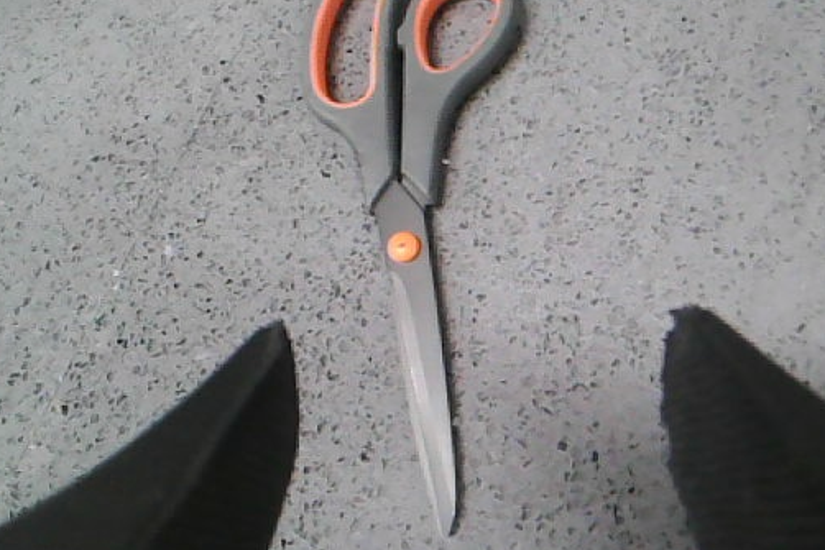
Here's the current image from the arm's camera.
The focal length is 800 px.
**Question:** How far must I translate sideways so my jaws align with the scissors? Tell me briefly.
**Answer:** Looks like 2.8 centimetres to the left.

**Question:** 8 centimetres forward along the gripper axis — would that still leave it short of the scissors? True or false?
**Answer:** true

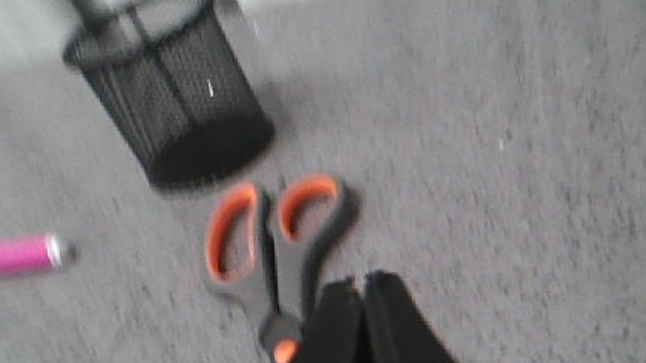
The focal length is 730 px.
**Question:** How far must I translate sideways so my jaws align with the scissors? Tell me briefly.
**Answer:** Looks like 3.9 centimetres to the left.

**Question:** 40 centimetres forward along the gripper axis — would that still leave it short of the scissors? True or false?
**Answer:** false

